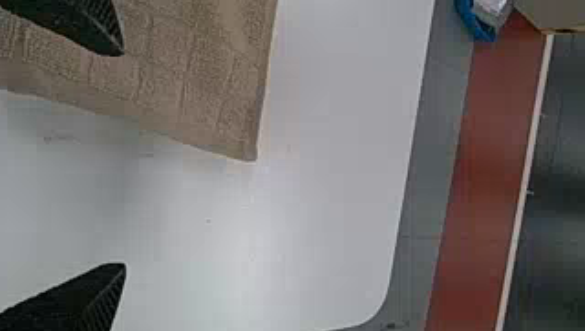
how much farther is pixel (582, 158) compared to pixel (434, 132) Estimated 1.35 m.
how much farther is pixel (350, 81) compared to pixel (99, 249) Estimated 0.11 m.
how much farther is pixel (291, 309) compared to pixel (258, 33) Estimated 0.06 m.
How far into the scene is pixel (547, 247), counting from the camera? About 2.92 m from the camera.
